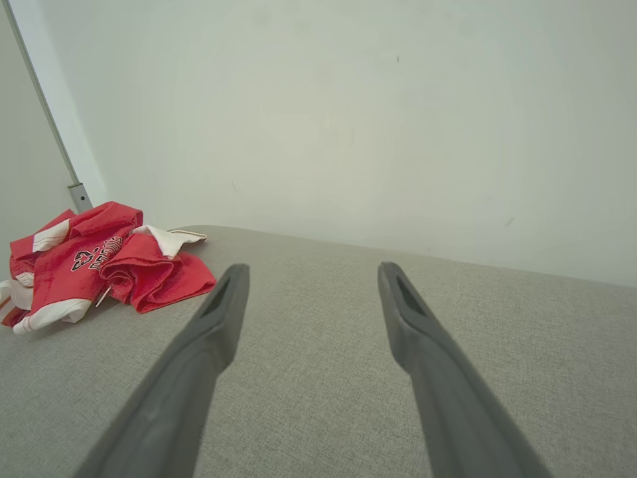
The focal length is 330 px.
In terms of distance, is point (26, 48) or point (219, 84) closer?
point (219, 84)

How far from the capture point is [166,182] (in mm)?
851

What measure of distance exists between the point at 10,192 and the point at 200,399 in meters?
1.104

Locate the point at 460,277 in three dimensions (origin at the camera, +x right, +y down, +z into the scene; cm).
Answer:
(15.7, 4.3, 35.4)

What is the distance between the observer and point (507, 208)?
46.9cm

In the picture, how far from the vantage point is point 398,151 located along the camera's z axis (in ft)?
1.699

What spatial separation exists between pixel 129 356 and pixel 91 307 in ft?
0.414

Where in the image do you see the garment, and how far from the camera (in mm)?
(99, 262), 370 mm

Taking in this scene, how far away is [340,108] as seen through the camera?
1.768 ft

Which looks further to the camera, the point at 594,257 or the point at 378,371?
the point at 594,257

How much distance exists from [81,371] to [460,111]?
1.747 ft

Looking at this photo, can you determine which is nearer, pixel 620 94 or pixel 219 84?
pixel 620 94

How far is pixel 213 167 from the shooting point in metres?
0.744

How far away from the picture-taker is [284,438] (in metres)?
0.206

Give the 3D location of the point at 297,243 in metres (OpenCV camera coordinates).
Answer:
(-0.031, 0.007, 0.489)

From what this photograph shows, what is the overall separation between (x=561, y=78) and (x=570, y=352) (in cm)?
33.3

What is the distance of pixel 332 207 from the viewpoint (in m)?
0.622

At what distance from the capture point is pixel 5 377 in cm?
29.8
